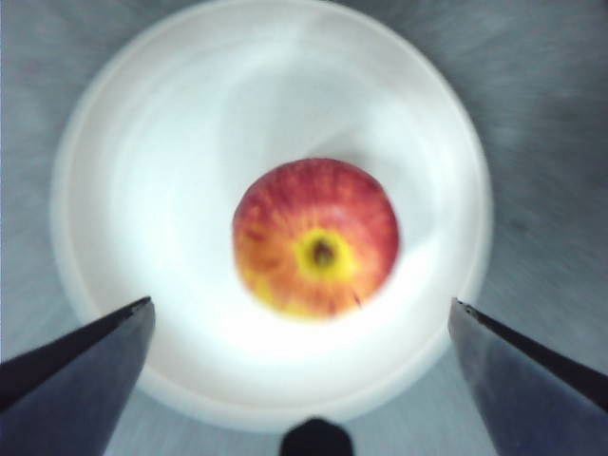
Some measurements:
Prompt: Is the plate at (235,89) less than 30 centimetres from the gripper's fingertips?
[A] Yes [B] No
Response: A

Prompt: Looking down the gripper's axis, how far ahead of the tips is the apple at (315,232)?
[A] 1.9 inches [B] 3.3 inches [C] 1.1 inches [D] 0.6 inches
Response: C

